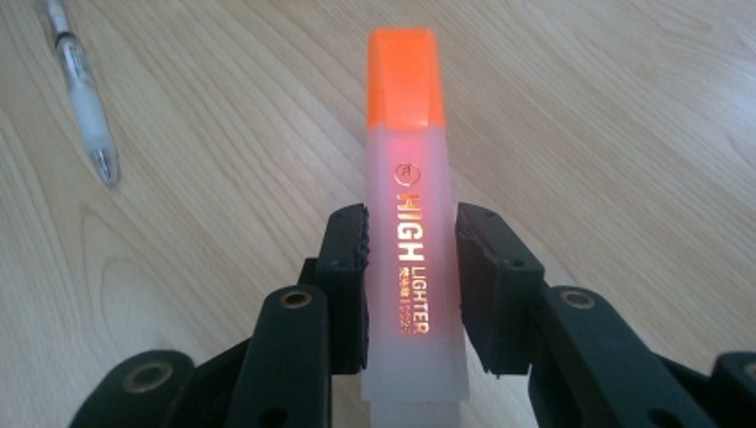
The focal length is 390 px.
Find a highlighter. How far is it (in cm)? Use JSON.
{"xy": [416, 387], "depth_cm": 7.8}
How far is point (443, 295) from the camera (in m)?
0.08
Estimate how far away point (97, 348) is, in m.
0.14
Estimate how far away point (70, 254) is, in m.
0.16
